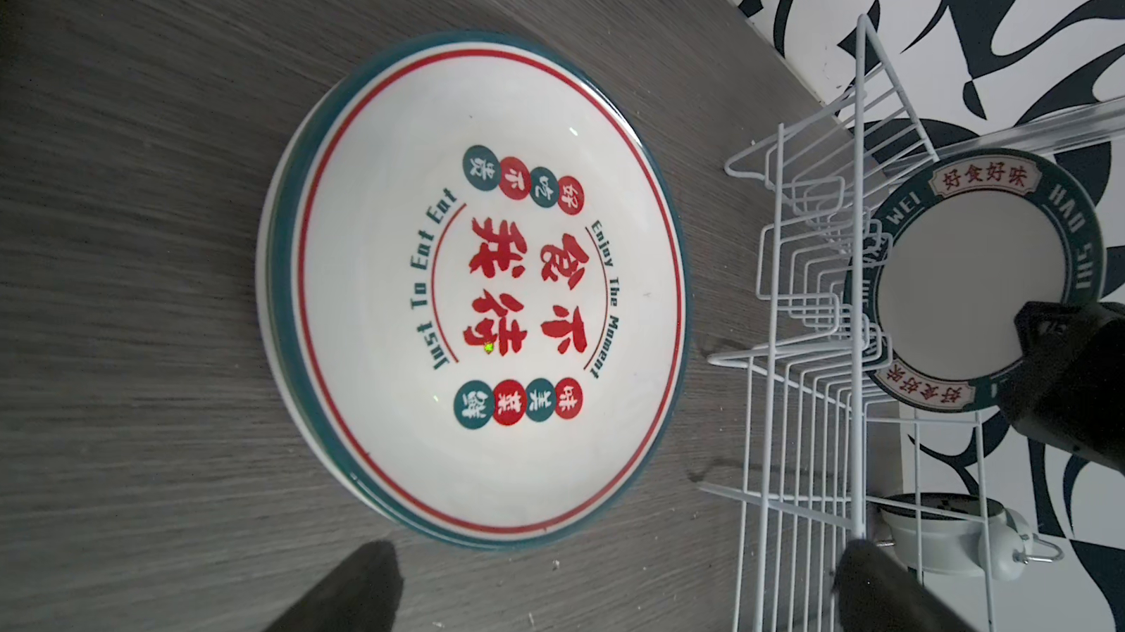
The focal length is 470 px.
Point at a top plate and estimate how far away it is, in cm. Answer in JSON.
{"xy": [475, 288], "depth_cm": 20.6}
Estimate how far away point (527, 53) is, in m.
0.215
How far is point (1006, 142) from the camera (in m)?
0.653
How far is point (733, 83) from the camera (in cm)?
41.2
